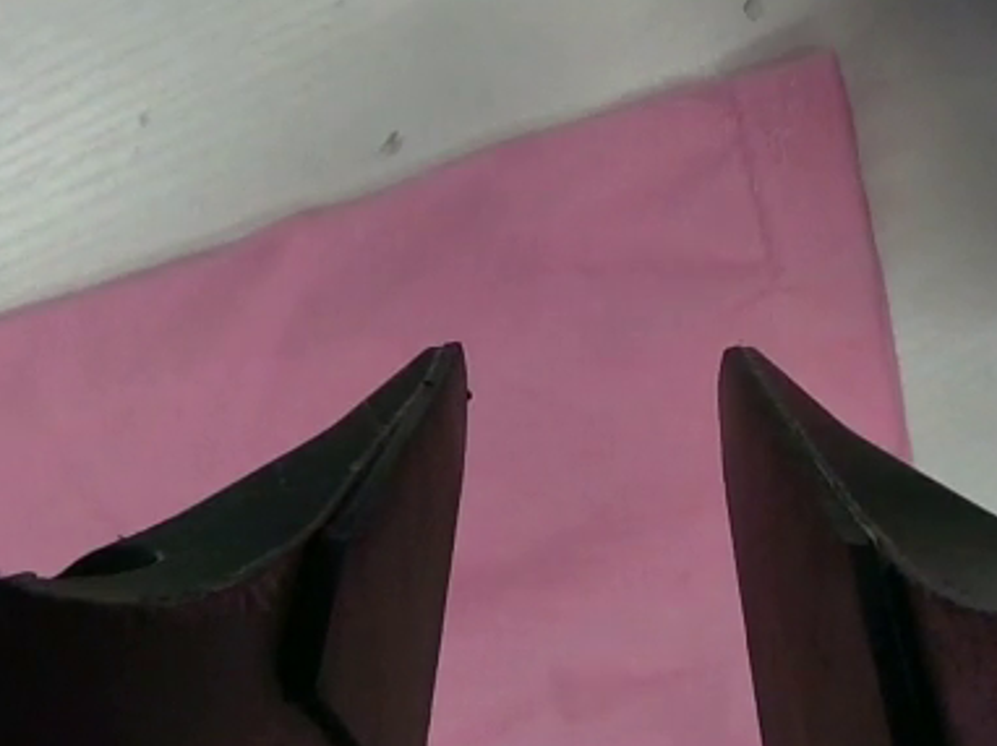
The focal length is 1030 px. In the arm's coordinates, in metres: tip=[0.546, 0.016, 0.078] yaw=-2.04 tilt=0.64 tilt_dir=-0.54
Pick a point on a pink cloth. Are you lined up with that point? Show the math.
Pink cloth: pixel (617, 246)
Going straight down, the gripper lands at: (575, 260)
Offset right in the image ≈ 0.008 m
Offset up in the image ≈ 0.003 m
Image right, in the arm's axes = (cos(yaw), sin(yaw)) = (cos(-2.04), sin(-2.04)) = (-0.452, -0.892)
Image up, in the arm's axes = (-sin(yaw), cos(yaw)) = (0.892, -0.452)
Move = offset right × image right + offset up × image up = 0.008 × (-0.452, -0.892) + 0.003 × (0.892, -0.452) = (-0.001, -0.008) m
New position = tip + move = (0.546, 0.016) + (-0.001, -0.008) = (0.545, 0.008) m
Distance to move = √((-0.001)² + (-0.008)²) = 0.008 m
Lined up (within 0.02 m)? 0.008 < 0.02, so yes
